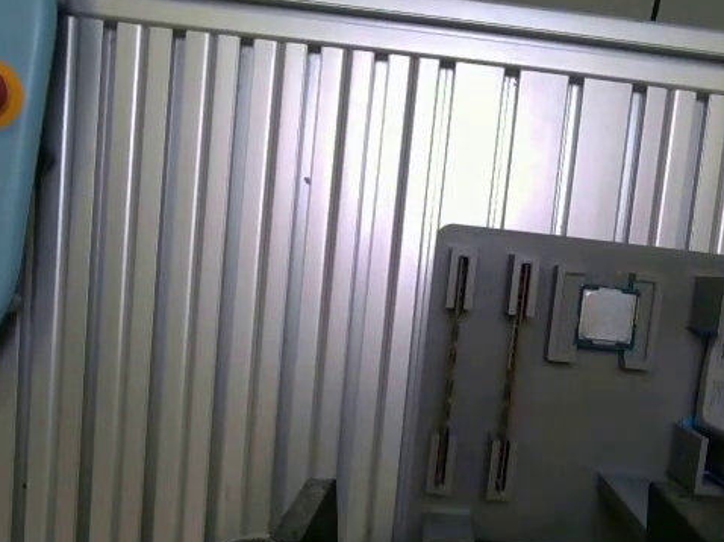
> To grasp the processor chip, what opening width is needed?
A) 1.7cm B) 3.3cm
B
> How far away from the viewer does the grey holder sit?
A) 36.6cm B) 63.8cm
A
> How far does the camera sit from the ram?
A) 35.8cm B) 16.8cm C) 7.9cm
A
> please estimate depth for the processor chip
A) 55.1cm B) 22.4cm C) 35.1cm D) 86.3cm
C
